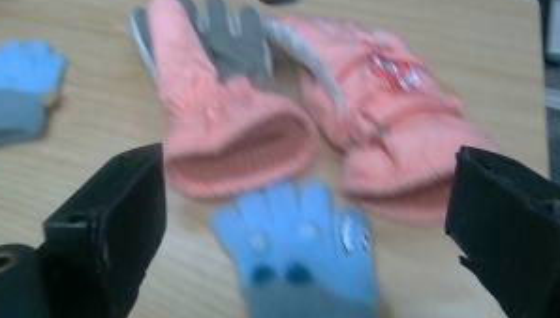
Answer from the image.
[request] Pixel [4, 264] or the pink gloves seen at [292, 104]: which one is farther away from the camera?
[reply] pink gloves seen at [292, 104]
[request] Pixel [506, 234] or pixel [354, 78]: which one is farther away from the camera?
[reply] pixel [354, 78]
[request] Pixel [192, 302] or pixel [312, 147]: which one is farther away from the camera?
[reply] pixel [312, 147]
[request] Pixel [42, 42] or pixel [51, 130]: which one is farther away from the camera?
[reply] pixel [42, 42]
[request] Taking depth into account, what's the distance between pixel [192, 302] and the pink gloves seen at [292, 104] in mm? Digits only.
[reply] 125
